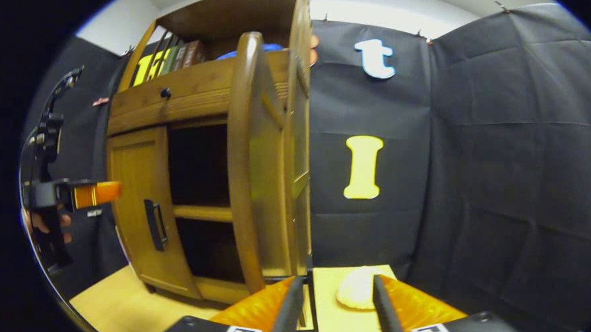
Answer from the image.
Prompt: Give the depth of the point at (x=236, y=326) relative to the camera.
Response: around 0.066 m

Prompt: Are the camera and the point at (x=342, y=155) separated by more than 0.49 m?
Response: yep

Prompt: how far is the point at (x=403, y=92) from the point at (x=415, y=179) in real life
Response: around 0.525 m

Prompt: How far does the point at (x=415, y=179) lie from the point of view of this shot?
Response: around 0.960 m

Prompt: What depth does the camera see the point at (x=384, y=61) at?
Response: around 0.947 m

